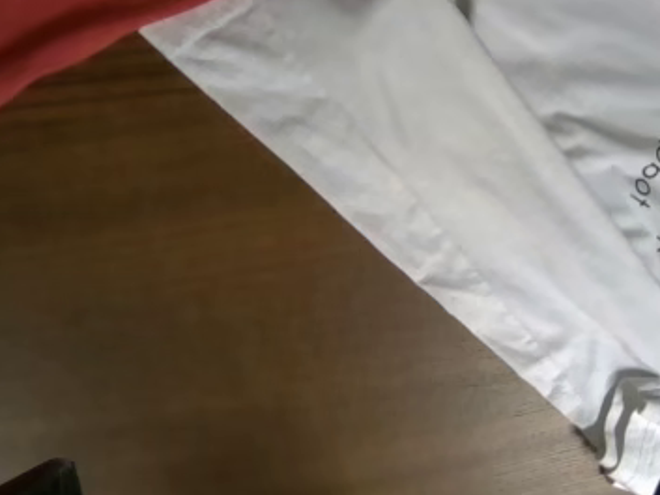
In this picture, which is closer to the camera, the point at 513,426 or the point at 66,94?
the point at 66,94

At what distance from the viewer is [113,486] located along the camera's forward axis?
1.250ft

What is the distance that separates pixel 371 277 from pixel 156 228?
0.123 metres

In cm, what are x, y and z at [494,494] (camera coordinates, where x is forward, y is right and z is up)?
(39.1, 11.0, -16.5)

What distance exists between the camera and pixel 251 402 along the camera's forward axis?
369mm

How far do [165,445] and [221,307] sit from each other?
0.098 metres

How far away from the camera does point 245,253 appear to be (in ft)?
1.137

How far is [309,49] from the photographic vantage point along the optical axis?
320 millimetres

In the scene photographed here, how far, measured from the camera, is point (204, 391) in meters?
0.367

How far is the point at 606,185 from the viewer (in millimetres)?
343

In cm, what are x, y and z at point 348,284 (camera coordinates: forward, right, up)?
(35.3, 1.2, -2.2)

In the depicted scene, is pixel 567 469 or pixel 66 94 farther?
pixel 567 469

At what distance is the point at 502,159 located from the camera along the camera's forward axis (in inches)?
13.23

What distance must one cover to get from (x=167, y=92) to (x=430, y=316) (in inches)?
7.58

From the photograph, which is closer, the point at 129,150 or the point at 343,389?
the point at 129,150

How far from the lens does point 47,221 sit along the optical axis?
1.113 ft

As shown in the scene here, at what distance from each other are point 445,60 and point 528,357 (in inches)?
7.24

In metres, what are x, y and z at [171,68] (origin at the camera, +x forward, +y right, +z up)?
(0.322, -0.081, 0.092)

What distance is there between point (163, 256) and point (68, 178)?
0.064m

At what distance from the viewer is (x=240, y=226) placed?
13.49 inches

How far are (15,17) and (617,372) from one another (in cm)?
39.5
